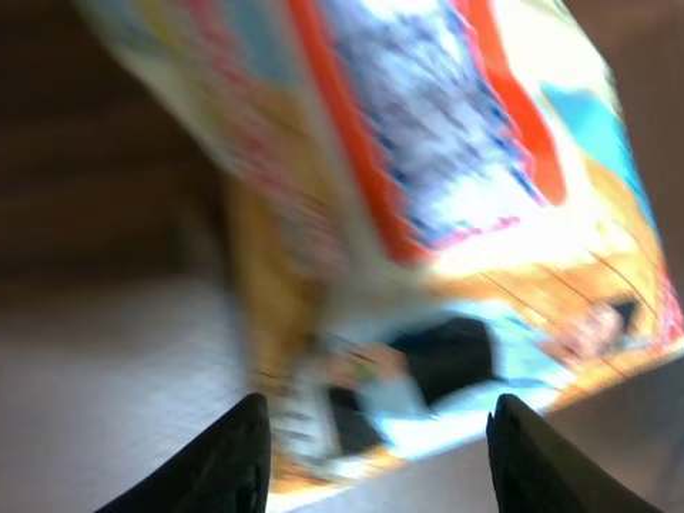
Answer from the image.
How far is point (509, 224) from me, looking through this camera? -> It's about 95 mm away.
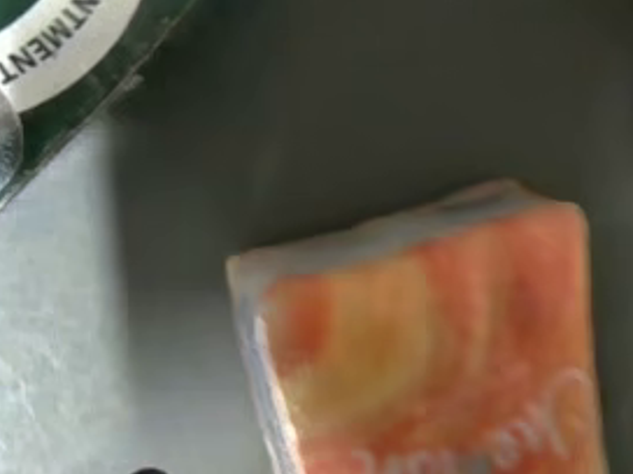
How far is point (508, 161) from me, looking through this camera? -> It's about 131 mm away.
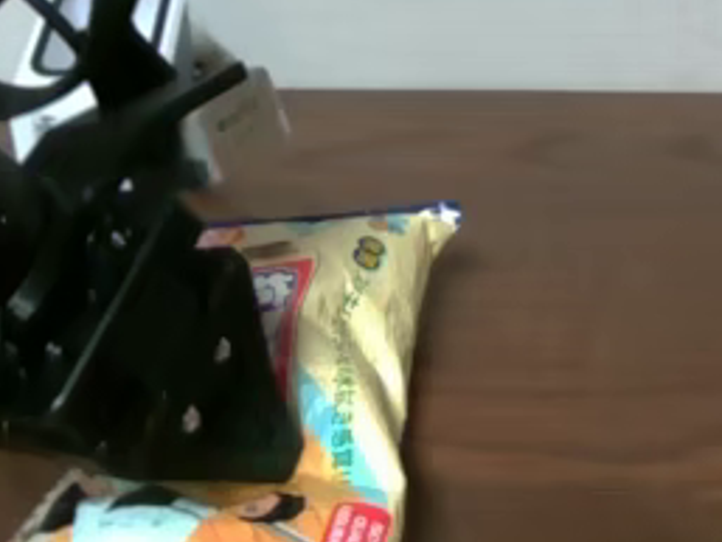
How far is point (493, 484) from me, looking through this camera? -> It's about 315 mm away.
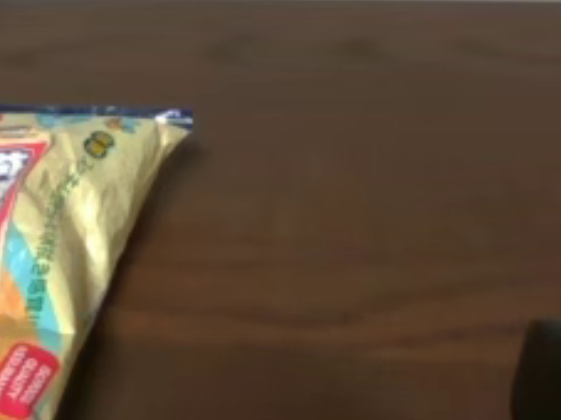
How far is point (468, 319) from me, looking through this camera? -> It's about 348 mm away.
